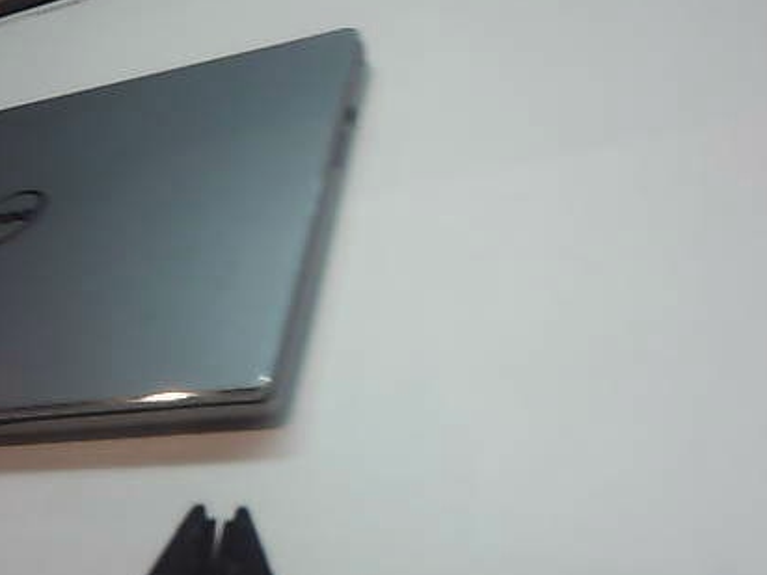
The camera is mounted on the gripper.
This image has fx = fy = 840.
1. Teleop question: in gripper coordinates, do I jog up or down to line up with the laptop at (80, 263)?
Shift down.
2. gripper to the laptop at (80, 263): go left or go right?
My answer: left.
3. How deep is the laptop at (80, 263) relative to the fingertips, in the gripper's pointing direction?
About 22.1 cm along the axis.
